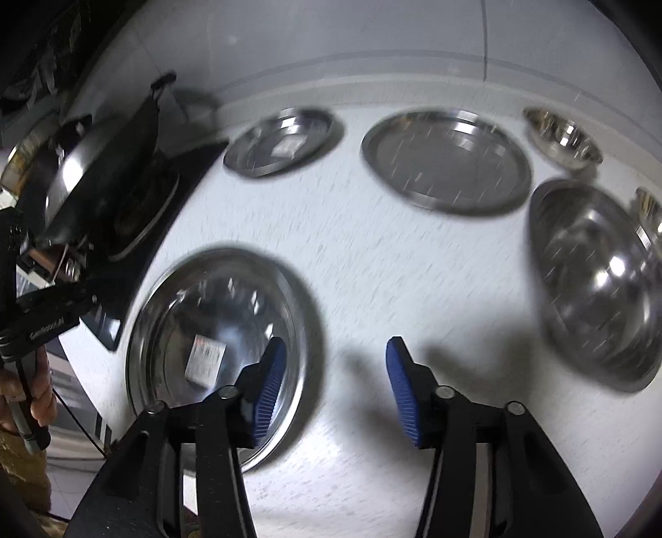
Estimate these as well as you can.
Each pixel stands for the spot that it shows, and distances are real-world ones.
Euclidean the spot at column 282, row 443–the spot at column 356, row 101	44.1 centimeters.
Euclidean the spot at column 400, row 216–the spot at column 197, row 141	47.3 centimeters.
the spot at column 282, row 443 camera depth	14.5 centimeters.
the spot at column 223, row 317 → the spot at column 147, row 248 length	19.9 centimeters.
